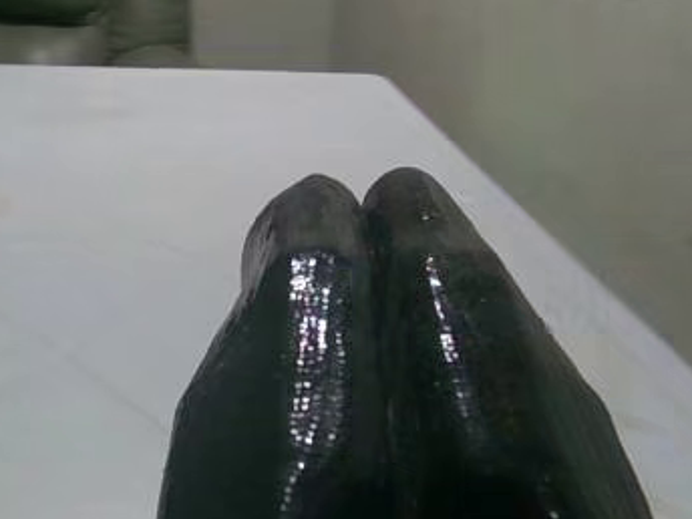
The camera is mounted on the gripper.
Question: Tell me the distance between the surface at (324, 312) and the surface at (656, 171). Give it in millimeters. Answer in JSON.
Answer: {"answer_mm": 846}

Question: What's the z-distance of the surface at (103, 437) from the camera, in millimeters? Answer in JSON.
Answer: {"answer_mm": 310}

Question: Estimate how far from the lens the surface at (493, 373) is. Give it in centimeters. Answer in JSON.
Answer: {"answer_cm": 6.6}

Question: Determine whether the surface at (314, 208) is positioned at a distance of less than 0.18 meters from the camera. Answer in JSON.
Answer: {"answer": true}

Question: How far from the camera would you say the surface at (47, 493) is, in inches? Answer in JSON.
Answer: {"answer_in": 11.1}

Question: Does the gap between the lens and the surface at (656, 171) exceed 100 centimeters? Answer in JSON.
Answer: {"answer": false}

